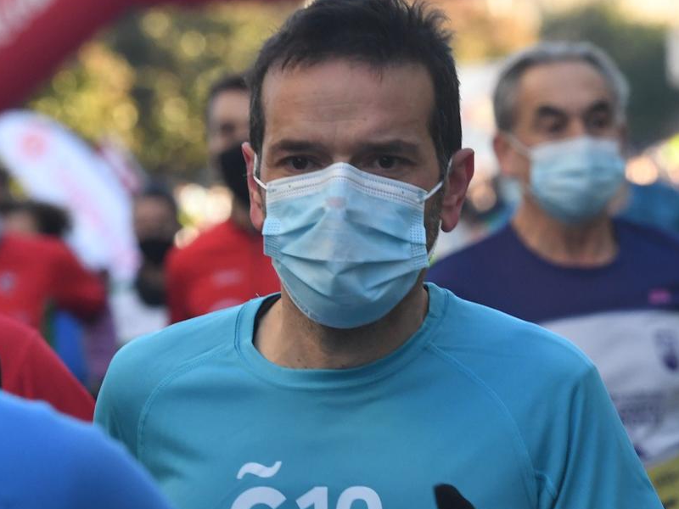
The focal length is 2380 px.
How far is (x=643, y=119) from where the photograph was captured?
196 ft

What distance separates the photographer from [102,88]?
2817cm

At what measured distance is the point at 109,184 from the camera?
47.4ft

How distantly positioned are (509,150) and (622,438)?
2.54 meters

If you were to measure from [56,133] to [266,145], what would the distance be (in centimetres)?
1162

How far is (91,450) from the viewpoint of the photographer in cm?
185

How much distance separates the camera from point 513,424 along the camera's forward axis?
2.73 meters

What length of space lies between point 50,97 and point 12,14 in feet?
44.2

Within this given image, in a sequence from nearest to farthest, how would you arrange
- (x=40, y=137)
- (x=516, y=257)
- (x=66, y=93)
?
1. (x=516, y=257)
2. (x=40, y=137)
3. (x=66, y=93)

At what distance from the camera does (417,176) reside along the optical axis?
2.87 meters

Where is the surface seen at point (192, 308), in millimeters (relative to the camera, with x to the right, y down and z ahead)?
(-427, 157, 6949)

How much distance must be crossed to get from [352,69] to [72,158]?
459 inches

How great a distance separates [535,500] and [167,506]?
882mm

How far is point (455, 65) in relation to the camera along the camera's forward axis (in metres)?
3.06

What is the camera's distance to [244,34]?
3437 centimetres

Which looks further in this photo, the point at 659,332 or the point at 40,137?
the point at 40,137

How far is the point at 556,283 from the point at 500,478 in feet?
7.38

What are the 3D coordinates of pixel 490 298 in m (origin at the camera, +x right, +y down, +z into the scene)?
(0.30, 0.09, 4.76)

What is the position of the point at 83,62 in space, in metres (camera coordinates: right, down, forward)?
(-3.00, -2.26, 28.35)

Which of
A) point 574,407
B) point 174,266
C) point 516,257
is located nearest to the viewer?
point 574,407

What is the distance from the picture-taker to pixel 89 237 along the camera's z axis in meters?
14.3

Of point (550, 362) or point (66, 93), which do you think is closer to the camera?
point (550, 362)
